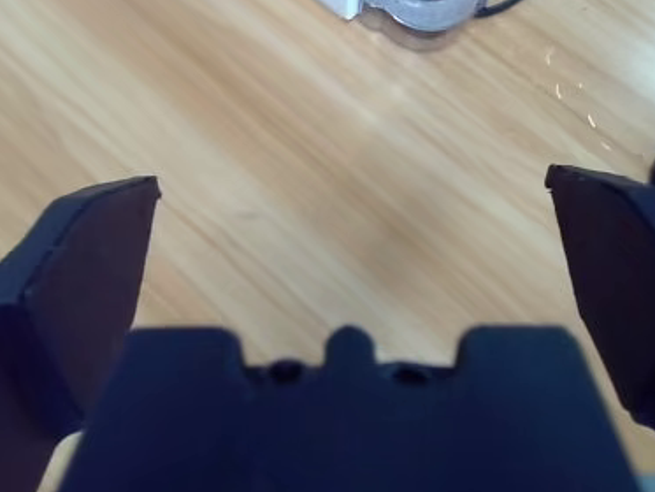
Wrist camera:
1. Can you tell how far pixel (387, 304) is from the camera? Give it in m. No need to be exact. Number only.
0.33
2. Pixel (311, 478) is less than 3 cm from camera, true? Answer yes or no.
No.
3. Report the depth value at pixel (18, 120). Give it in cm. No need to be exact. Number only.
35
